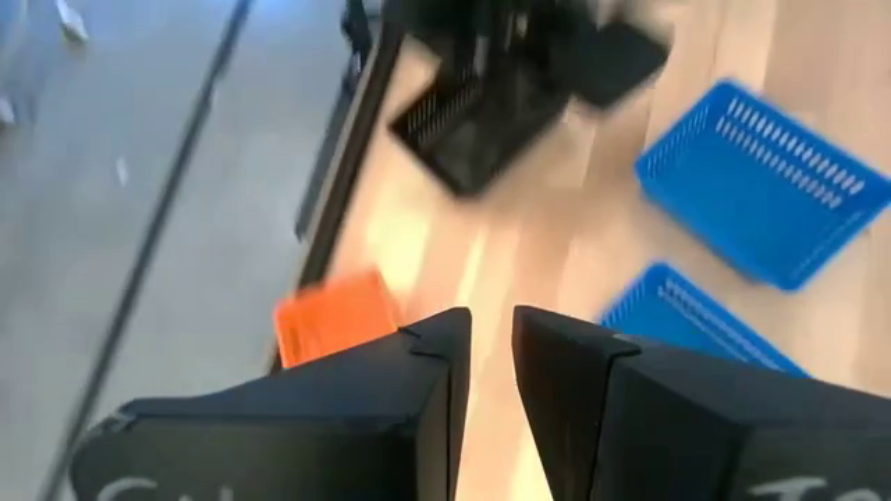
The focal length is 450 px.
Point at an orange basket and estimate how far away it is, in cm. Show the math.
Position in the image: (338, 313)
Opposite edges: (277, 335), (392, 296)
Size in pixels = √((392 - 277)² + (335 - 296)²) = 121 px
Actual size ≈ 11.7 cm
Depth = focal length · actual size / size in pixels = 450 · 11.7 / 121 = 43.5 cm
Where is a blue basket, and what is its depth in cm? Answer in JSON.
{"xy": [766, 189], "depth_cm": 39.9}
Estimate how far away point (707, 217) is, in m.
0.40
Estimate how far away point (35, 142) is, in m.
2.00
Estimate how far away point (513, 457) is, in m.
0.40
